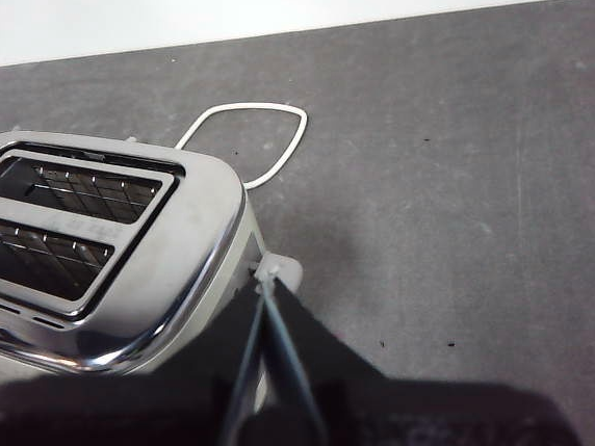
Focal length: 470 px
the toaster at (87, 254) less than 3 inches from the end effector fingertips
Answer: No.
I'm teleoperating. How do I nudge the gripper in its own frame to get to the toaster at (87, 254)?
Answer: Left: 4.4 inches, down: 2.6 inches, forward: 5.5 inches.
